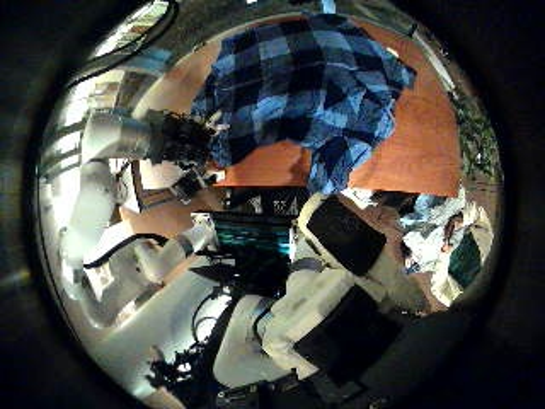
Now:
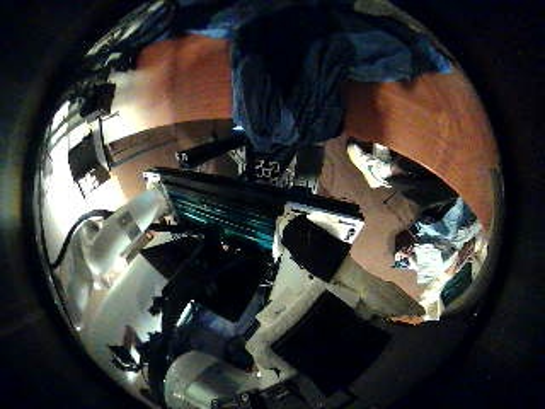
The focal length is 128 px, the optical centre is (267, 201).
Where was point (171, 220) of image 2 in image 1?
[211, 248]
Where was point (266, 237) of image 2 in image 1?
[284, 245]
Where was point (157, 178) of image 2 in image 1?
[207, 216]
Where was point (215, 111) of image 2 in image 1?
[261, 183]
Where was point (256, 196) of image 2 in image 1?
[277, 219]
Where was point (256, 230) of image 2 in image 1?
[278, 242]
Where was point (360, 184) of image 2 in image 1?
[353, 209]
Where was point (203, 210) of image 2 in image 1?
[242, 235]
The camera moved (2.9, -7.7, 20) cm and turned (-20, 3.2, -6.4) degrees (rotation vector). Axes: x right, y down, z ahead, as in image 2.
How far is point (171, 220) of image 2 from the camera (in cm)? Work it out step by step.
Match in image 1: (211, 248)
Lens distortion: too large to triangulate
Estimated depth ≈ 39.0 cm
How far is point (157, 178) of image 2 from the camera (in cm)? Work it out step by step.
Match in image 1: (207, 216)
Lens distortion: too large to triangulate
Estimated depth ≈ 29.4 cm
